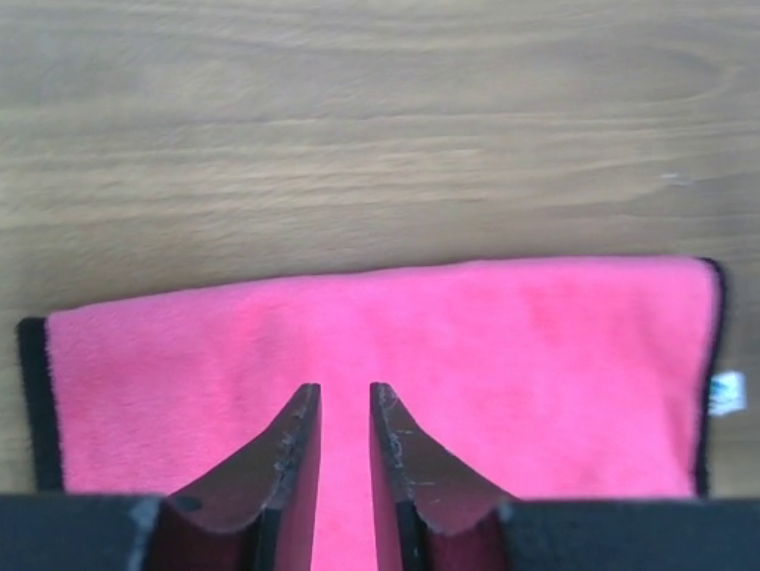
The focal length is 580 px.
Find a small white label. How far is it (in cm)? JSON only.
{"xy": [725, 394], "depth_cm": 29.6}
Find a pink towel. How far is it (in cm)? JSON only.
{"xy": [463, 370], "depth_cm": 25.0}
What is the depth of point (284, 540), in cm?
7.0
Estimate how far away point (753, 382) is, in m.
0.304
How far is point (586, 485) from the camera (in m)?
0.266
